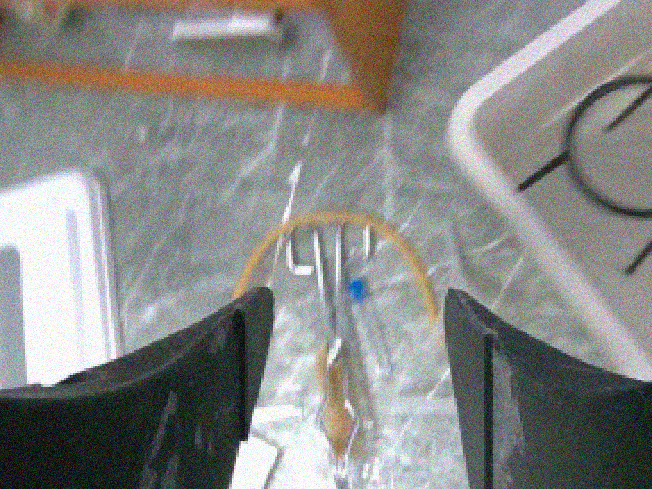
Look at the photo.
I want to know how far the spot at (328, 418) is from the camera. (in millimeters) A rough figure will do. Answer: 377 mm
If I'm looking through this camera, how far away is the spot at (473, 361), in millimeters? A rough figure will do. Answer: 102 mm
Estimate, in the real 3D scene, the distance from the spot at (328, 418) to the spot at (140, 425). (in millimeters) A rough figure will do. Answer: 328 mm
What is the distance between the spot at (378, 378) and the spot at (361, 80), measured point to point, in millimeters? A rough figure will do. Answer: 241 mm
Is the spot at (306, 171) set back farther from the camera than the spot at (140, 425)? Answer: yes
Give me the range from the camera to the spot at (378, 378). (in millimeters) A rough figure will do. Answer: 370 mm
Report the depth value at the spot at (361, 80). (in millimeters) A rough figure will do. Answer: 337 mm
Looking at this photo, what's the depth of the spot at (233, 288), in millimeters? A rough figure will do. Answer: 421 mm
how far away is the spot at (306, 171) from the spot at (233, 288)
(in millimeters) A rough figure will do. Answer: 128 mm
